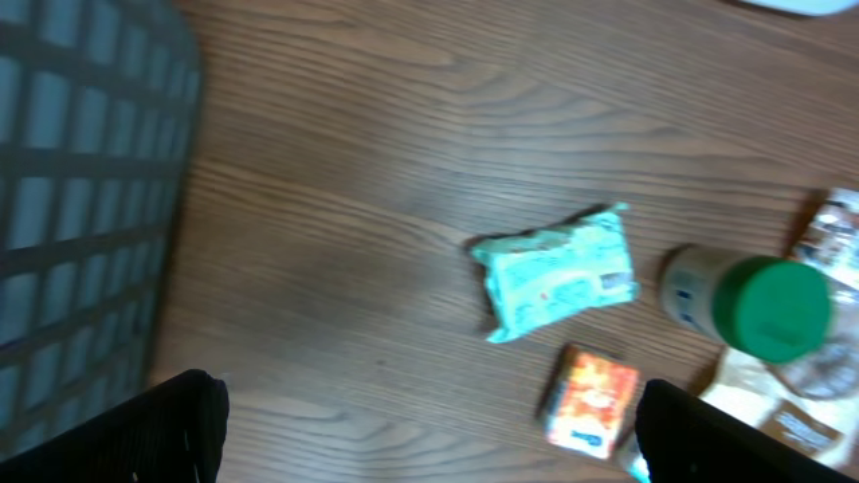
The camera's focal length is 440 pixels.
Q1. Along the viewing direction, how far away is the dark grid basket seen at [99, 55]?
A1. 17.1 centimetres.

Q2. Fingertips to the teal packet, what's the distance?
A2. 24.1 centimetres.

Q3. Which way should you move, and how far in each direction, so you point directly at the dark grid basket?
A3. 13.1 centimetres to the left, 6.4 centimetres up.

